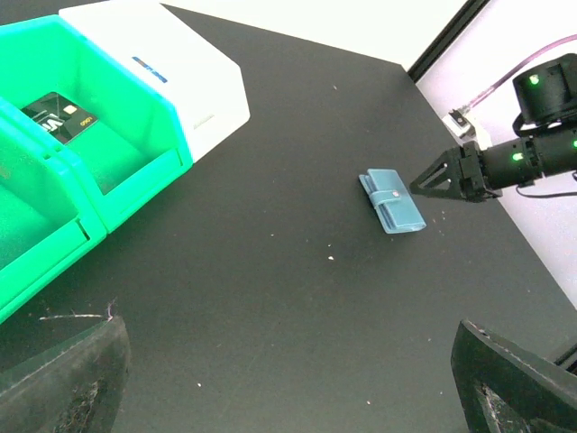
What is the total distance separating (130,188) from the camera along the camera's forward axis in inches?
12.17

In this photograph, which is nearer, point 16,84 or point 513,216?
point 16,84

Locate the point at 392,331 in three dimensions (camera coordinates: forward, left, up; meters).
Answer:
(0.417, -0.122, -0.132)

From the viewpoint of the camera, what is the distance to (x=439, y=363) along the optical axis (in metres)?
0.423

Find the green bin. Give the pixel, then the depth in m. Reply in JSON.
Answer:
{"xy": [144, 171], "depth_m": 0.323}

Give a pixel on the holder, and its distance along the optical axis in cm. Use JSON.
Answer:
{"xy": [394, 200], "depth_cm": 52.1}

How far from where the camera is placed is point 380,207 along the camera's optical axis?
0.514 m

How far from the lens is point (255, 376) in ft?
1.039

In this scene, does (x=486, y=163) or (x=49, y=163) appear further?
(x=486, y=163)

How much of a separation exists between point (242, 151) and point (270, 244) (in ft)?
0.451

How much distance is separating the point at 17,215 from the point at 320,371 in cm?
30.6

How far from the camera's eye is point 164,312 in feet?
1.016

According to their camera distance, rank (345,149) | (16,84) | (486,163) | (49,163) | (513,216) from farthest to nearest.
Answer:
(513,216) > (345,149) > (486,163) > (16,84) > (49,163)

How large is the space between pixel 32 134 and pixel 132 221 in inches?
4.44

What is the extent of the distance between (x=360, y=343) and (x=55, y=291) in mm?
296

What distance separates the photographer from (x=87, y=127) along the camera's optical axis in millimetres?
369

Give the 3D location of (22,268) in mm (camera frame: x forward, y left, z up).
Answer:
(240, 183, -33)

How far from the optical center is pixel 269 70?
0.597m

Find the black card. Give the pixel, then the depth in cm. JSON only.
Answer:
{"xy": [59, 115], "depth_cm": 35.8}

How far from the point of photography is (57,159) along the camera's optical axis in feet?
0.830
